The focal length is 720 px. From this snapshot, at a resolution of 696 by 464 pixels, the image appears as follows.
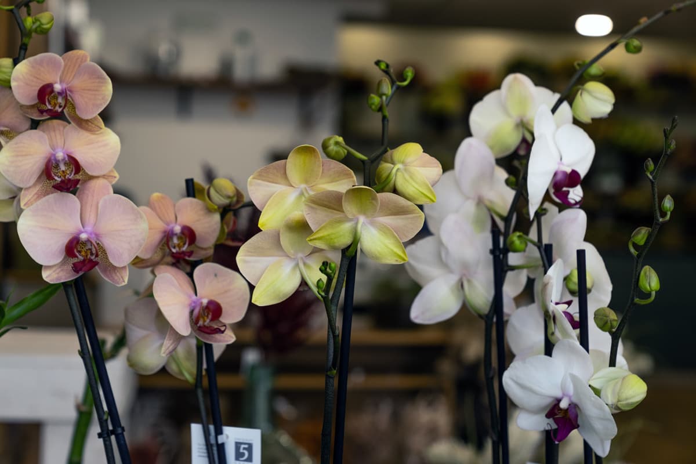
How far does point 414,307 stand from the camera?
1.66 feet

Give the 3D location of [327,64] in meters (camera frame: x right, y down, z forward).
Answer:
(-0.13, -1.13, 4.82)

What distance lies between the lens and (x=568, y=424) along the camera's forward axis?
43cm

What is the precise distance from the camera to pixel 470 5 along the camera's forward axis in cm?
533

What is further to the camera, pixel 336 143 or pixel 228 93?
pixel 228 93

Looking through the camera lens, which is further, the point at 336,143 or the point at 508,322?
the point at 508,322

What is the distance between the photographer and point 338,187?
1.38 feet

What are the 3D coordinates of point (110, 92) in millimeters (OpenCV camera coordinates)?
(-137, -81, 414)

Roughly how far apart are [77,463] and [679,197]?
6.35 meters

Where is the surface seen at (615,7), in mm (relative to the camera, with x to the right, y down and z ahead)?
(1946, -1637, 5211)

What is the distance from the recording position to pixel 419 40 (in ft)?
19.2

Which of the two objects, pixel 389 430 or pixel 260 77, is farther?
pixel 260 77

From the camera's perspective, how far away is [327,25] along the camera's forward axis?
15.9 feet

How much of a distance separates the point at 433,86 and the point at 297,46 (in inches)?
56.3

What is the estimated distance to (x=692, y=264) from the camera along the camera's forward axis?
557 cm

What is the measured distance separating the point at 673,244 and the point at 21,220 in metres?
6.24

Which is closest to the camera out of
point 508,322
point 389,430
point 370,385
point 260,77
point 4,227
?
point 508,322

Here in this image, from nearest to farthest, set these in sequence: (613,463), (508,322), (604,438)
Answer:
1. (604,438)
2. (508,322)
3. (613,463)

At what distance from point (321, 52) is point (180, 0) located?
3.24 ft

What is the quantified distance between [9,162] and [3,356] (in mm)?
487

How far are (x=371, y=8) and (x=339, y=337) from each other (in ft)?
15.8

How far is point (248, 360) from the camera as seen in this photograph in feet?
4.00

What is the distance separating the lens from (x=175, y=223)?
17.9 inches
